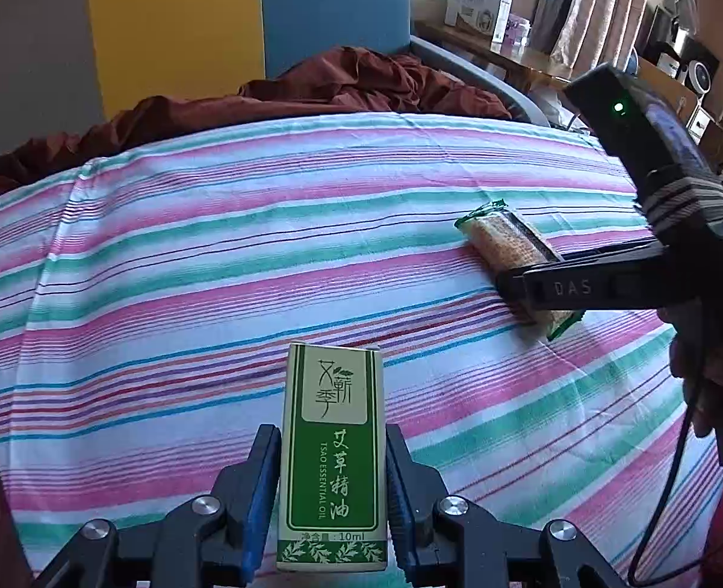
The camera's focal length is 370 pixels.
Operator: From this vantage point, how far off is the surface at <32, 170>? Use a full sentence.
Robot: The distance from the camera to the surface at <32, 170> is 31.1 cm.
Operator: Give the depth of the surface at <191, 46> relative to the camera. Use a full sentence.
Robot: Relative to the camera, the surface at <191, 46> sits at a depth of 60.7 cm.
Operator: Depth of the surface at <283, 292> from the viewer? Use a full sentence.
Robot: The camera sees the surface at <283, 292> at a depth of 20.3 cm.
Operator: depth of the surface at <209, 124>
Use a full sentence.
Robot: Judging by eye, the surface at <209, 124> is 33.0 cm from the camera.
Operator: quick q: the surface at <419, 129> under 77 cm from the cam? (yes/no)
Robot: yes
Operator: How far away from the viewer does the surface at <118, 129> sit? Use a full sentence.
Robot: From the lens, the surface at <118, 129> is about 30.3 cm away.
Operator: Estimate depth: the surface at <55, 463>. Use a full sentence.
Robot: Along the camera's viewing axis, the surface at <55, 463> is 11.9 cm out.
